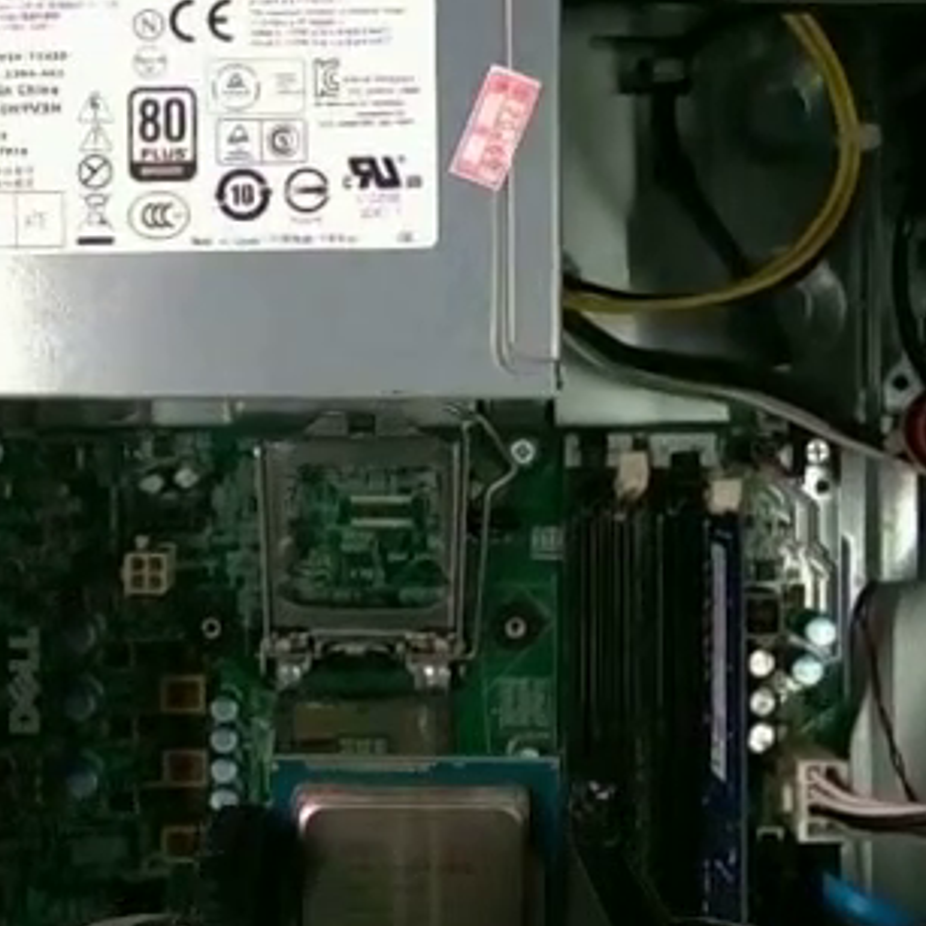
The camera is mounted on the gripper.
- Verify: width of the dark square socket at 364,534 > 3 cm? Write 1 for yes and 0 for no.
- 1
- In this picture, how far from the camera is the big grey power supply at 74,92?
- approx. 15.6 cm
- how far apart the cpu at 413,912 and the big grey power supply at 74,92
- approx. 11.3 cm
- Estimate the distance from the camera to the dark square socket at 364,534.
- approx. 29.6 cm
